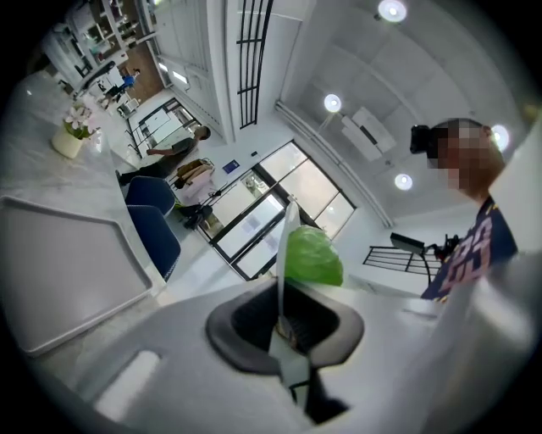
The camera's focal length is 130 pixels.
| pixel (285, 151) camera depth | 15 feet. |
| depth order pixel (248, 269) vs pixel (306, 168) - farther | Pixel (306, 168). |
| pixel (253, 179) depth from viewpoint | 14 feet. |
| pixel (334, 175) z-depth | 15 feet. |
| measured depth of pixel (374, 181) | 14 feet. |
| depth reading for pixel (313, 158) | 15 feet. |
